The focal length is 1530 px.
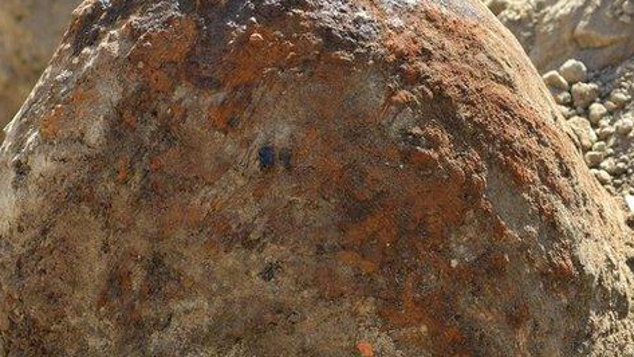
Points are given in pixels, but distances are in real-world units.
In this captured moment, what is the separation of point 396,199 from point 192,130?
1.45 ft

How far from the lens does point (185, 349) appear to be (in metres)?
3.19

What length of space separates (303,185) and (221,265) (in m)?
0.24

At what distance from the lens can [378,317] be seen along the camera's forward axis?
312 cm

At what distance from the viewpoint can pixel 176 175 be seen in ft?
10.4

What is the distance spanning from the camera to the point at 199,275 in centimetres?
316

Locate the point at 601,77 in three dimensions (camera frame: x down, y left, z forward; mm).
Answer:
(-285, -801, 4356)

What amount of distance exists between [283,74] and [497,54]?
1.75 feet

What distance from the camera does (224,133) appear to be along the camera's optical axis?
313 centimetres

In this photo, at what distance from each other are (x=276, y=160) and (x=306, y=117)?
0.35 ft

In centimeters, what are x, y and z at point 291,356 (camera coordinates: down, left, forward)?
(37, 5, 315)

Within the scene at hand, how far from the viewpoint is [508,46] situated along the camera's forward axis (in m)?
3.49

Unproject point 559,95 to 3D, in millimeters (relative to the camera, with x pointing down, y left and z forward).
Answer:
(-229, -676, 4304)

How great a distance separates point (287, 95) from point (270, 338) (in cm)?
50

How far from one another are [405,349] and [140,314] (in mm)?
561

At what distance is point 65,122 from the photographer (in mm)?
3280

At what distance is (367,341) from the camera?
3.13m

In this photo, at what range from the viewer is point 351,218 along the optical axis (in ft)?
10.2
